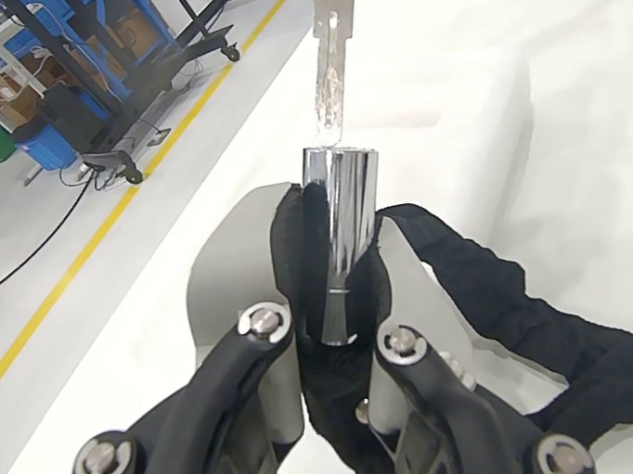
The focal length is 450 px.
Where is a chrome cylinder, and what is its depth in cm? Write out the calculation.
Pixel: (337, 176)
Edge pixels: (337, 344), (340, 148)
Span in the image = √((340 − 337)² + (344 − 148)²) = 196 px
Actual span ≈ 4.9 cm
Distance from the camera = focal length × actual span / span in the image = 450 × 4.9 / 196 = 11.2 cm
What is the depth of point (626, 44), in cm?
33.5
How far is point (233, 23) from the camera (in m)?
3.14
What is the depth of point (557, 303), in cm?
22.9
